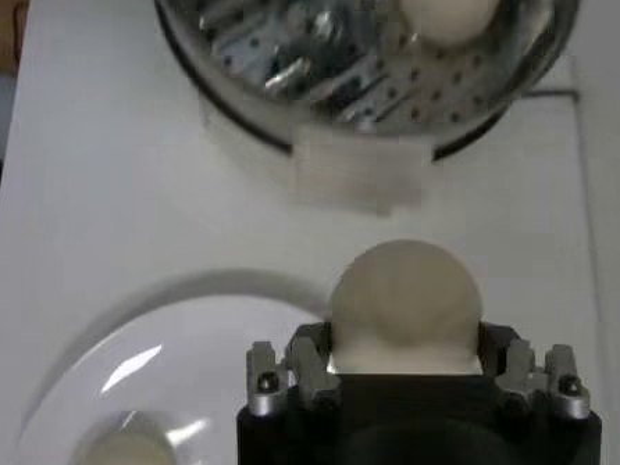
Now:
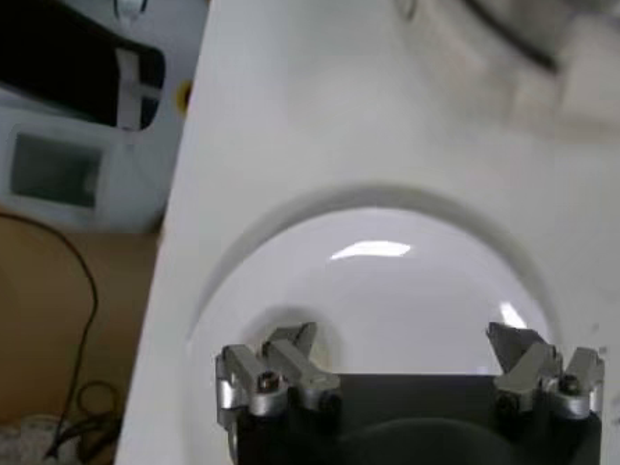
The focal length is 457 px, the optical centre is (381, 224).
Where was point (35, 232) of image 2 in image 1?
out of view
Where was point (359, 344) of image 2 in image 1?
[199, 434]
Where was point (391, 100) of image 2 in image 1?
[203, 194]
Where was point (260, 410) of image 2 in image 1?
on the gripper
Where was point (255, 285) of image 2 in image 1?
[77, 397]
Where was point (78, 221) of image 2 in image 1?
out of view
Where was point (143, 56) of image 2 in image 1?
out of view
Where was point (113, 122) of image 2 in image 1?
out of view
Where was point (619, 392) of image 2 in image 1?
hidden
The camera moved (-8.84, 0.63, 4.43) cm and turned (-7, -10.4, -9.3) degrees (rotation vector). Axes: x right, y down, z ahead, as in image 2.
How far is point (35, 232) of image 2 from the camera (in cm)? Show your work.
In image 1: out of view, so can't triangulate
Depth by eye ~ 104.6 cm
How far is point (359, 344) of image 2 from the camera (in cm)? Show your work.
In image 1: (199, 434)
Lens distortion: small
With the camera's turn undone = (199, 434) rotated by (7, 10.4, 9.3) degrees = (271, 338)
Parallax in x = 271 - 359 = -88 px
Pixels from centre = 271 - 381 = -110 px
Depth = (focal length * move right - pixels from centre * move ahead) / parallax = (457 * (-8.84) - (-110) * 4.43) / (-88) = (-4039.88 - (-487.3)) / (-88) = -3552.58 / (-88) = 40.4 cm
